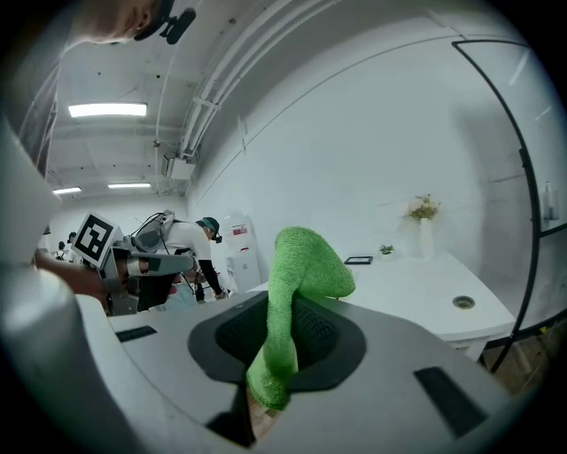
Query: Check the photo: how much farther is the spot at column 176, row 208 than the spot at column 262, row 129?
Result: 9.6 ft
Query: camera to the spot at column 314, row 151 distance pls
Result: 3.1 ft
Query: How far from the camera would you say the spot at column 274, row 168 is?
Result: 4.2 ft
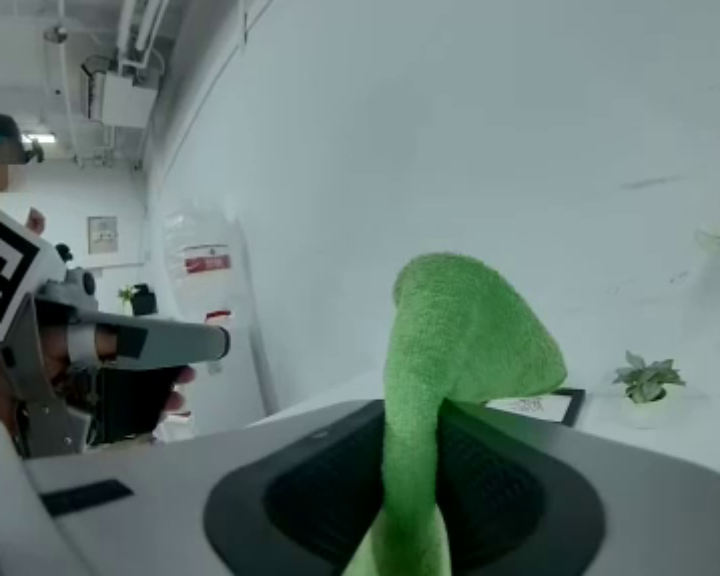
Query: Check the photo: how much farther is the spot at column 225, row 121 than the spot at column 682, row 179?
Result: 3.7 ft
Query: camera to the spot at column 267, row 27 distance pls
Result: 3.3 ft
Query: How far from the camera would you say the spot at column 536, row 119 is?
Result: 1.2 ft
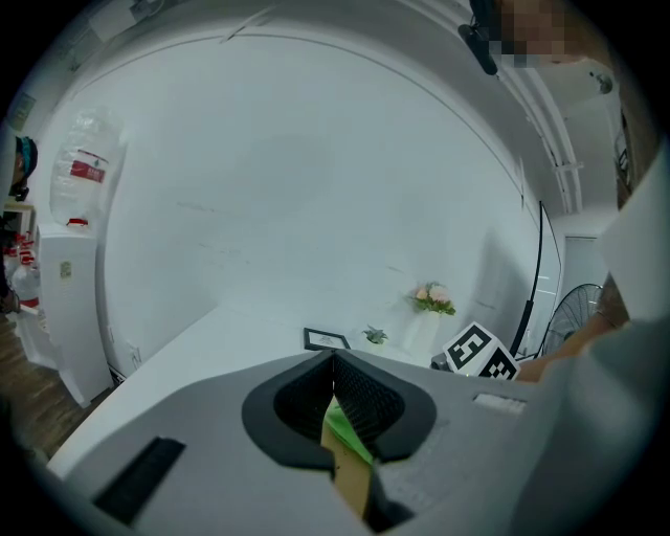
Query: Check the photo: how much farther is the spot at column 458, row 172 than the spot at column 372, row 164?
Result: 0.3 ft
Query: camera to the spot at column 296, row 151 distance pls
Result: 1.6 ft
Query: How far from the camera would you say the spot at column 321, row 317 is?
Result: 1.8 ft
